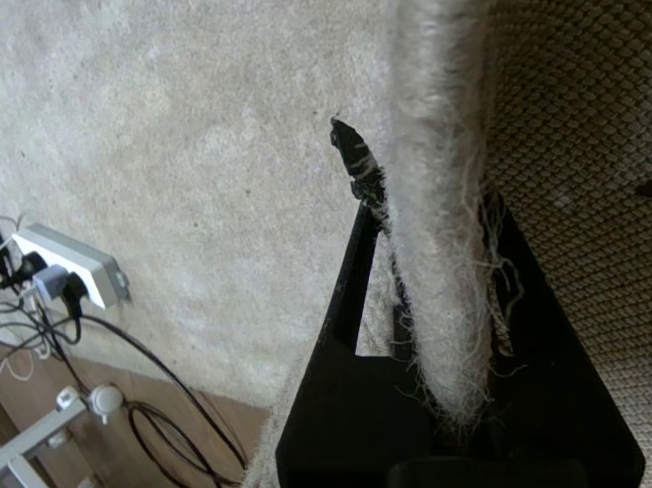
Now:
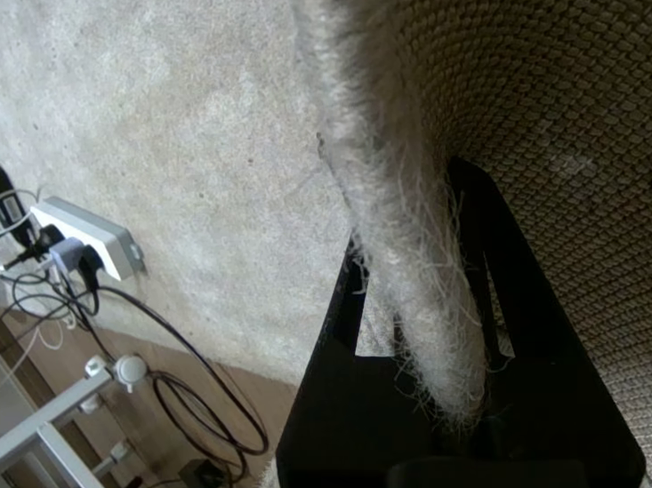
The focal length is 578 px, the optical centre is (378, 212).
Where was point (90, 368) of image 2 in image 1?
[62, 399]
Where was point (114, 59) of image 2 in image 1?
[114, 91]
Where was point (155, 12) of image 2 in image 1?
[160, 50]
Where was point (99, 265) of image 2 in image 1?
[83, 293]
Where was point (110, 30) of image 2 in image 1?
[112, 64]
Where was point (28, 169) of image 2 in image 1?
[11, 196]
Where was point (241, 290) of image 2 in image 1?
[230, 317]
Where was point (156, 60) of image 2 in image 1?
[157, 95]
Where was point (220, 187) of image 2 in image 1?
[215, 216]
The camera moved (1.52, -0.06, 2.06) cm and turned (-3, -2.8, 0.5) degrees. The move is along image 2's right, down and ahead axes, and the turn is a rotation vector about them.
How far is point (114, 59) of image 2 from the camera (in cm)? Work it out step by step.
Same point in image 1: (114, 91)
Lens distortion: small
With the camera's turn undone = (114, 91) rotated by (3, 2.8, -0.5) degrees = (143, 64)
Parallax in x = 143 - 114 = 29 px
Pixels from centre = 143 - 378 = -235 px
Depth = (focal length × move right - pixels from centre × move ahead) / parallax = (578 × 1.52 - (-235) × 2.06) / 29 = (878.56 - (-484.1)) / 29 = 1362.66 / 29 = 47.0 cm
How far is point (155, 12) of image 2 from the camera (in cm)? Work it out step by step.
Same point in image 1: (160, 50)
Lens distortion: small
With the camera's turn undone = (160, 50) rotated by (3, 2.8, -0.5) degrees = (187, 22)
Parallax in x = 187 - 155 = 32 px
Pixels from centre = 187 - 378 = -191 px
Depth = (focal length × move right - pixels from centre × move ahead) / parallax = (578 × 1.52 - (-191) × 2.06) / 32 = (878.56 - (-393.46)) / 32 = 1272.02 / 32 = 39.8 cm
